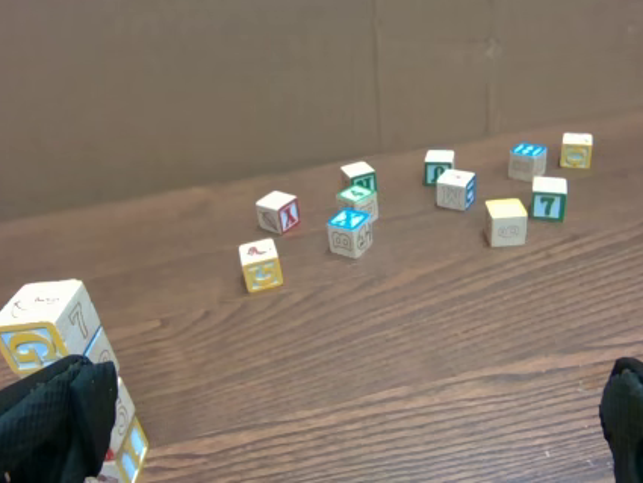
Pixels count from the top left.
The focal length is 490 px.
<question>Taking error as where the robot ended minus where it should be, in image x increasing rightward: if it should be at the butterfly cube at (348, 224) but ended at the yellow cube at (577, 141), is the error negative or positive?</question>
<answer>positive</answer>
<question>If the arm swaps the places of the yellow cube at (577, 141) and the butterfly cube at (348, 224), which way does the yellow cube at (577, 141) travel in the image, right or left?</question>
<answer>left</answer>
